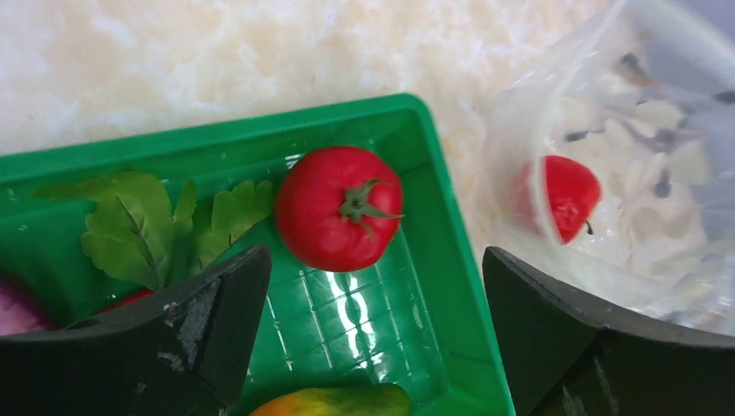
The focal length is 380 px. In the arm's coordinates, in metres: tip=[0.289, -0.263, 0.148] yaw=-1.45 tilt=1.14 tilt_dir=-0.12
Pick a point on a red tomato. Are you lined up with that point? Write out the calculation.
Red tomato: at (341, 192)
Where the gripper would land if it went straight down: (307, 267)
Gap right in the picture ≈ 0.009 m
Gap up in the picture ≈ 0.040 m
Picture right, in the arm's axes = (cos(yaw), sin(yaw)) = (cos(-1.45), sin(-1.45)) = (0.121, -0.993)
Picture up, in the arm's axes = (-sin(yaw), cos(yaw)) = (0.993, 0.121)
Move = gap right · picture right + gap up · picture up = 0.009 · (0.121, -0.993) + 0.040 · (0.993, 0.121) = (0.041, -0.004) m
Target = tip + move = (0.289, -0.263) + (0.041, -0.004) = (0.330, -0.267) m
Length of the move = √(0.041² + (-0.004)²) = 0.041 m
Lined up (within 0.02 m)? 0.041 ≥ 0.02, so no
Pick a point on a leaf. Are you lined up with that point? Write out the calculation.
Leaf: at (243, 204)
Where the gripper would land if it went straight down: (307, 267)
Gap right in the picture ≈ -0.037 m
Gap up in the picture ≈ 0.039 m
Picture right, in the arm's axes = (cos(yaw), sin(yaw)) = (cos(-1.45), sin(-1.45)) = (0.121, -0.993)
Picture up, in the arm's axes = (-sin(yaw), cos(yaw)) = (0.993, 0.121)
Move = gap right · picture right + gap up · picture up = -0.037 · (0.121, -0.993) + 0.039 · (0.993, 0.121) = (0.034, 0.041) m
Target = tip + move = (0.289, -0.263) + (0.034, 0.041) = (0.323, -0.222) m
Length of the move = √(0.034² + 0.041²) = 0.053 m
Lined up (within 0.02 m)? 0.053 ≥ 0.02, so no
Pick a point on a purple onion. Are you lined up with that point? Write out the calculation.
Purple onion: at (23, 316)
Where the gripper would land if it went straight down: (307, 267)
Gap right in the picture ≈ -0.124 m
Gap up in the picture ≈ -0.025 m
Picture right, in the arm's axes = (cos(yaw), sin(yaw)) = (cos(-1.45), sin(-1.45)) = (0.121, -0.993)
Picture up, in the arm's axes = (-sin(yaw), cos(yaw)) = (0.993, 0.121)
Move = gap right · picture right + gap up · picture up = -0.124 · (0.121, -0.993) + (-0.025) · (0.993, 0.121) = (-0.040, 0.120) m
Target = tip + move = (0.289, -0.263) + (-0.040, 0.120) = (0.249, -0.143) m
Length of the move = √((-0.040)² + 0.120²) = 0.126 m
Lined up (within 0.02 m)? 0.126 ≥ 0.02, so no
